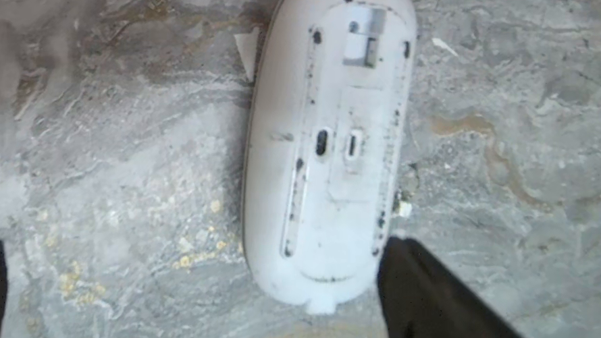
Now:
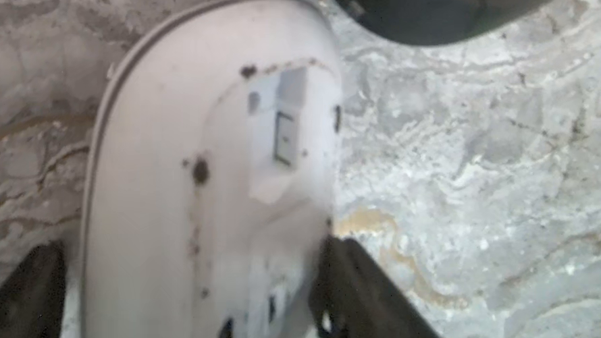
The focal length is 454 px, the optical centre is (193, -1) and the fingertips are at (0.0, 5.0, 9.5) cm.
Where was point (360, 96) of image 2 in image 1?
[472, 36]
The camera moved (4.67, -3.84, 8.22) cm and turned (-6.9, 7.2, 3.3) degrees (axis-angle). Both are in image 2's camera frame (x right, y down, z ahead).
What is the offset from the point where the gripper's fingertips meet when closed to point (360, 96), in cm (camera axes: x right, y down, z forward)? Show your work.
In image 1: (472, 36)
Lens distortion: small
Without the rotation = (472, 36) rotated by (6.9, -7.2, -3.3) degrees = (399, -33)
Parallax in y = -33 - 96 = -129 px
Pixels from centre = -33 - (-1) = -32 px
Depth = (focal length * move down - pixels from centre * move ahead) / parallax = (454 * (-3.84) - (-32) * 8.22) / (-129) = (-1743.36 - (-263.04)) / (-129) = -1480.32 / (-129) = 11.5 cm
Right of the camera: about 4.2 cm
Down from the camera: about 2.3 cm
Offset = (right, down, depth) - fingertips = (4.2, 2.3, 11.5) - (0.0, 5.0, 9.5) = (4.2, -2.7, 2.0) cm
Between the fingers? no
